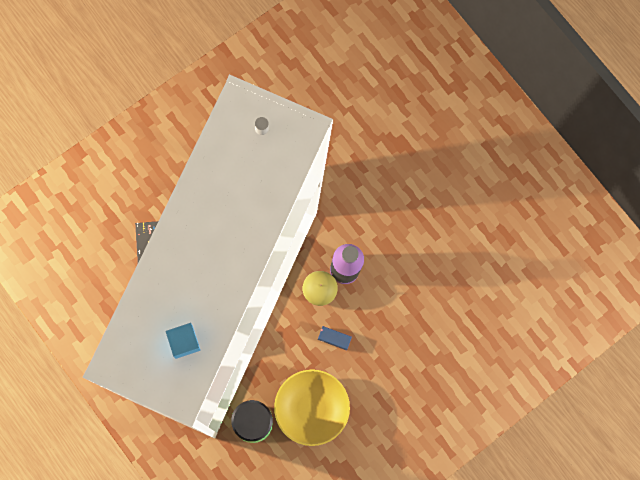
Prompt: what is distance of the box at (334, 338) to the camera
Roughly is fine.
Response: 2.1 m.

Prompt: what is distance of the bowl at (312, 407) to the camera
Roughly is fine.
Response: 2.0 m.

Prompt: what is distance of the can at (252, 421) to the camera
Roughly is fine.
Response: 1.9 m.

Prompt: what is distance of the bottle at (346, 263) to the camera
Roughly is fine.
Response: 2.0 m.

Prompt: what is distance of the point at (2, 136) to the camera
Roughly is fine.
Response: 2.9 m.

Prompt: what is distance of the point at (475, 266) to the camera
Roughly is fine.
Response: 2.1 m.

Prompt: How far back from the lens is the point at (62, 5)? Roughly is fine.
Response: 3.0 m.

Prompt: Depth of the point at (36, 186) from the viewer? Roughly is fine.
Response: 2.1 m.

